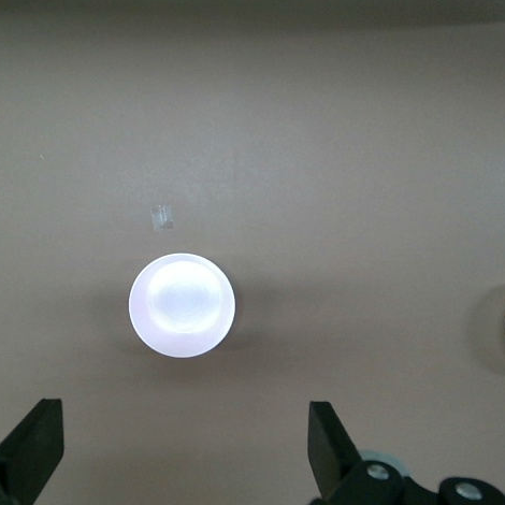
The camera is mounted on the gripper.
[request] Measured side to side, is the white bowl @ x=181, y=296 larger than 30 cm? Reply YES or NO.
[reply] NO
